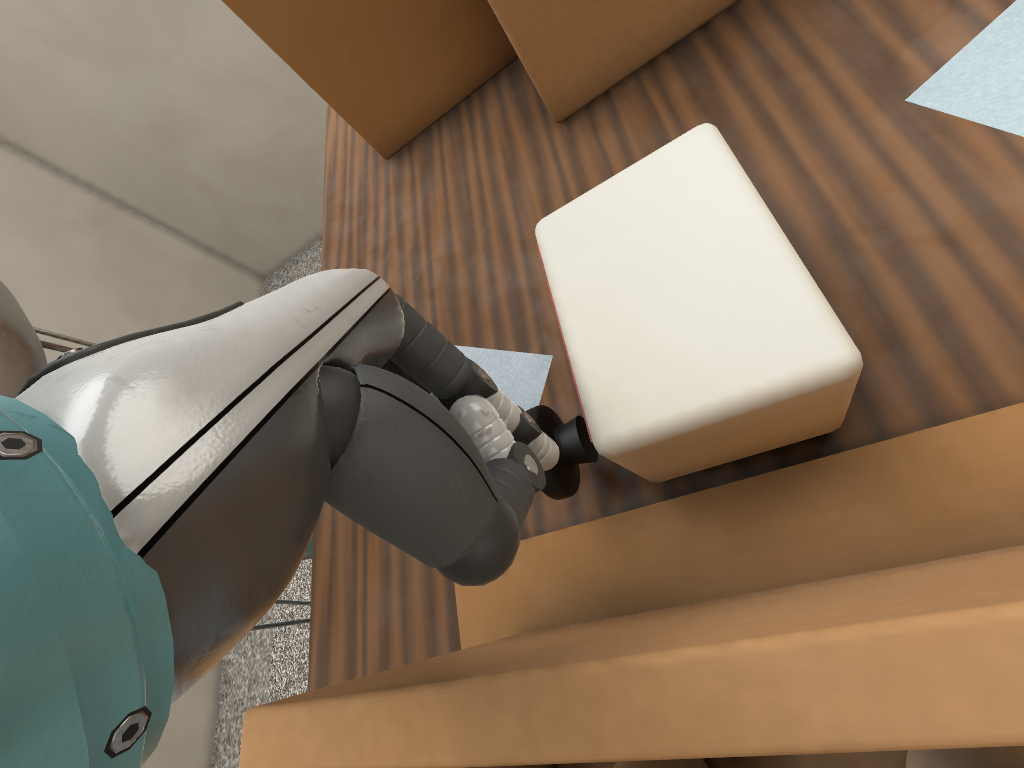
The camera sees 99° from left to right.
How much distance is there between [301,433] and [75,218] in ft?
7.729

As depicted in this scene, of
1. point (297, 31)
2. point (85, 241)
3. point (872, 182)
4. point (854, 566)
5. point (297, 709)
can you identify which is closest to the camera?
point (297, 709)

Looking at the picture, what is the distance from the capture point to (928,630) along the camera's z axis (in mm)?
64

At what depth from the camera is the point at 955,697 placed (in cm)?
6.1

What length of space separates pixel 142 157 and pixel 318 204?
0.622 m

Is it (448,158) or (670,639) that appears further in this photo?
(448,158)

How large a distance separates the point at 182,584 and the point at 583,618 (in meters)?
0.231

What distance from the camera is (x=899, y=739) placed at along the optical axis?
6.2 centimetres

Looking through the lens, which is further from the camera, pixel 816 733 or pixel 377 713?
pixel 377 713

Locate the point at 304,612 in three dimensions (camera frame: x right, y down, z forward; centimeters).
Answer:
(-66.1, 72.8, 140.2)

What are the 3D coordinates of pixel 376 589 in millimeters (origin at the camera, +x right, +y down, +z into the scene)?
(-102, 154, 331)

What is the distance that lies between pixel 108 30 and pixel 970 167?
2.083m

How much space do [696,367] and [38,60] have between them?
7.246ft

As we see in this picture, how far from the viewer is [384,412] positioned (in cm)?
8.3

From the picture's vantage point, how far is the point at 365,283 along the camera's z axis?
11.7 cm

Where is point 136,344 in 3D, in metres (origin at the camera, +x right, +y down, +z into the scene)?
(-0.055, -0.006, 0.064)

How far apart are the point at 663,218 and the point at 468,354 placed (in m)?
0.197

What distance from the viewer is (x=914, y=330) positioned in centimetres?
21.2

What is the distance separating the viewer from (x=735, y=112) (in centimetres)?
30.2

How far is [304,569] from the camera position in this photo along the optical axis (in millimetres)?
1465

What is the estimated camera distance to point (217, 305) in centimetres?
203.1

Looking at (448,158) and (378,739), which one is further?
(448,158)

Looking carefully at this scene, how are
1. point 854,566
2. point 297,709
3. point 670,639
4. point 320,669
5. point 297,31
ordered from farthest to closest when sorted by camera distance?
point 297,31 > point 320,669 > point 854,566 > point 297,709 > point 670,639
